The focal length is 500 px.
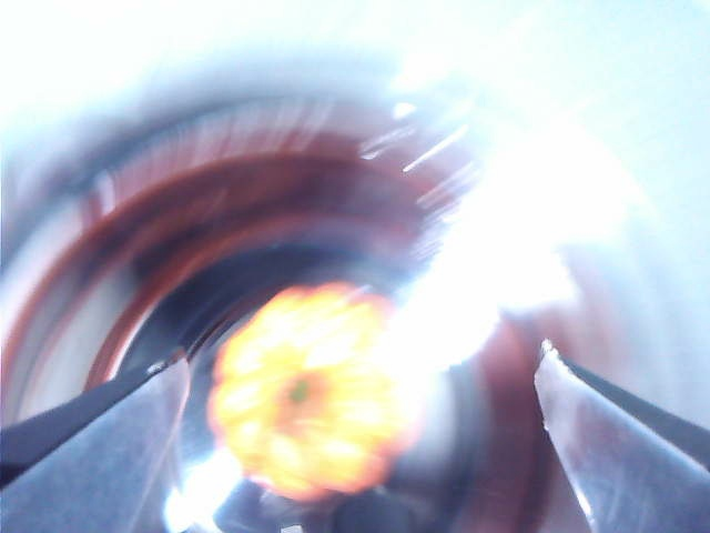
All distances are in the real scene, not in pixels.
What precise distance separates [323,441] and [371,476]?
2.5 cm

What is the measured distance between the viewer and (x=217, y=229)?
0.26 meters

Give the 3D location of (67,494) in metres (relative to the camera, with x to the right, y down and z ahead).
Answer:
(-0.049, 0.038, 0.083)

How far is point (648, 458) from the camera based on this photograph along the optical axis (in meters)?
0.09

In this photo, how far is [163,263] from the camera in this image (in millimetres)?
247

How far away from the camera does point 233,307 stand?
0.25 m

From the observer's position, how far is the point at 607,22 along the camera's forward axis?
37.9cm

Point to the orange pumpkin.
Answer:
[298, 405]

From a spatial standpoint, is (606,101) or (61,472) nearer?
(61,472)

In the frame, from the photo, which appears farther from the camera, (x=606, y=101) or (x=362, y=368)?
(x=606, y=101)

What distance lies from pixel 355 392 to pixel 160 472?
0.331 ft

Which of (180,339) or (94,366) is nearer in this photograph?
(94,366)

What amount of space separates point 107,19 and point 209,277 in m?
0.23

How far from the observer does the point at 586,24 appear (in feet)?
1.24

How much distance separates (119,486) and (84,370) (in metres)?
0.14

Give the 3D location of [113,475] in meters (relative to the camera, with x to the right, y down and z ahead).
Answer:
(-0.048, 0.040, 0.096)

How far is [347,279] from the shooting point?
0.26 meters

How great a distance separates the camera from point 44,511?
78 millimetres
